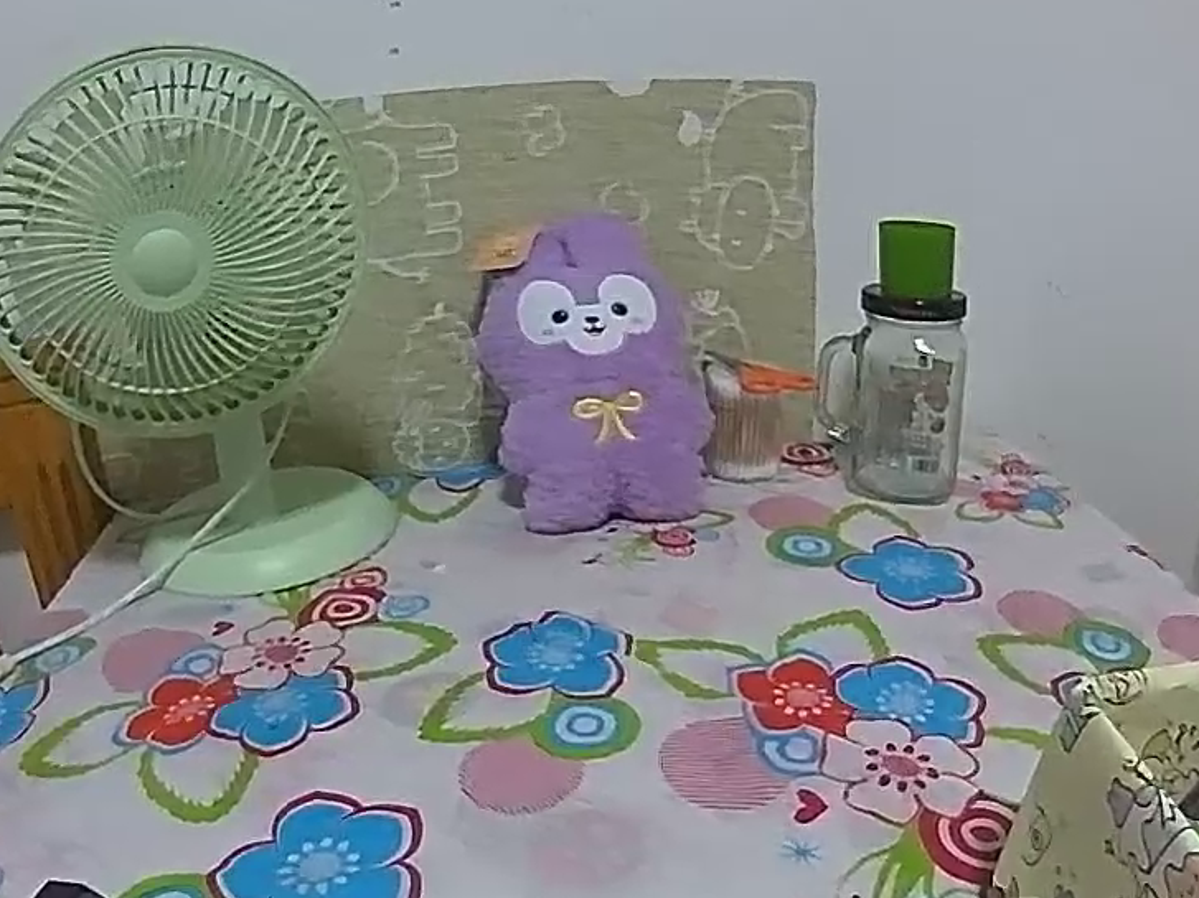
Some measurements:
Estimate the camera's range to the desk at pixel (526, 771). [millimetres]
Maybe 434 millimetres.

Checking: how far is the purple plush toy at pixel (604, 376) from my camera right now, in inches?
Maybe 25.0 inches.

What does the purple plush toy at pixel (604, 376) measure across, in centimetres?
Somewhere near 12.9 centimetres.

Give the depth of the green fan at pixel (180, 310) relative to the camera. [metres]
I'd estimate 0.487 metres.

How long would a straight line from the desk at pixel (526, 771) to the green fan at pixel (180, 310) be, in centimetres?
Approximately 29.2 centimetres.

